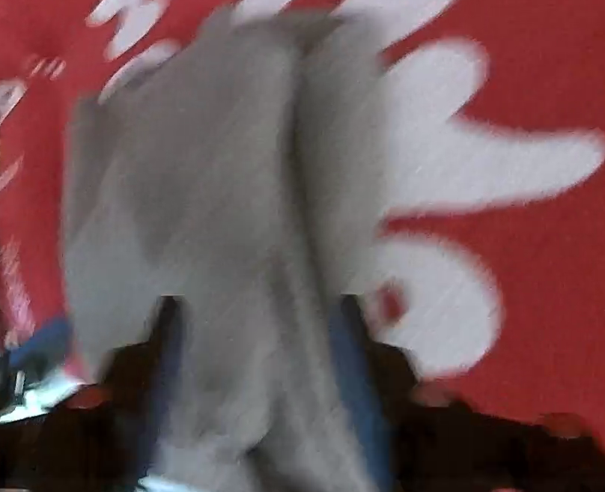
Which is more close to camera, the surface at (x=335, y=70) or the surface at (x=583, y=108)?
The surface at (x=583, y=108)

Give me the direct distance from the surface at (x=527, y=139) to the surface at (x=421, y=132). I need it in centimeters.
4.2cm

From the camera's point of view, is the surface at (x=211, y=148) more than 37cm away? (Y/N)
N

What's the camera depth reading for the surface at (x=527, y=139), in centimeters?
14.2cm

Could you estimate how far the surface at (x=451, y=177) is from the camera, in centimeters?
16.4cm

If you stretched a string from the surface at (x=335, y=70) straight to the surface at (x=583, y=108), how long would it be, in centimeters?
10.0cm

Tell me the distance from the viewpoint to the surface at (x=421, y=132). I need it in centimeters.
16.8cm

